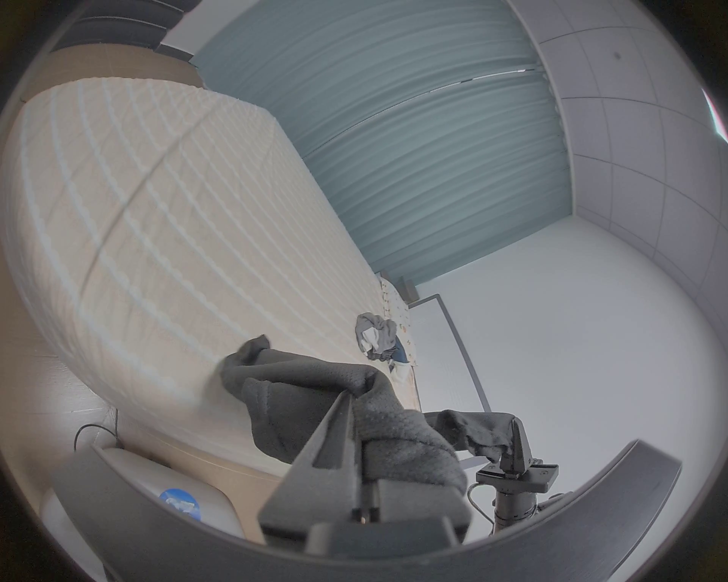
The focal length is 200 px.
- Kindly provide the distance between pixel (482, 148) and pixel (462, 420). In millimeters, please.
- Around 2058 millimeters.
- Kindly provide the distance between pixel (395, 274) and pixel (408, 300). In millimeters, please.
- Around 331 millimeters.
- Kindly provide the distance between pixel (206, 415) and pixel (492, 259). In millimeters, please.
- Around 2373 millimeters.
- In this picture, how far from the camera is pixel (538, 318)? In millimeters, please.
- Around 1175 millimeters.
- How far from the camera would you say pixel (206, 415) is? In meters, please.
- Around 0.216 meters.
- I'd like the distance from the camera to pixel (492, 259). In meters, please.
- Around 1.868 meters.
